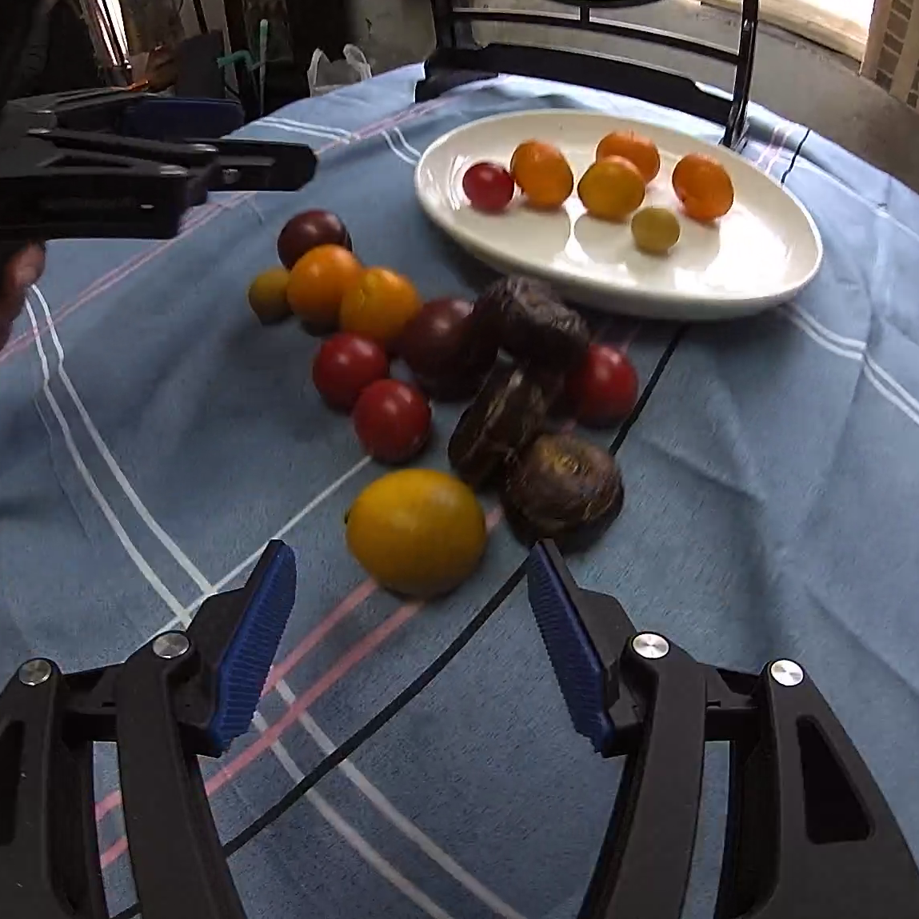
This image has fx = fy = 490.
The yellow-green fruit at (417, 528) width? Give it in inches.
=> 1.5
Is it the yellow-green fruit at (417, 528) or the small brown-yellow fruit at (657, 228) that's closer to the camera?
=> yellow-green fruit
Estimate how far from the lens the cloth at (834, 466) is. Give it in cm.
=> 15.3
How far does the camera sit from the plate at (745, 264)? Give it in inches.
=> 8.9
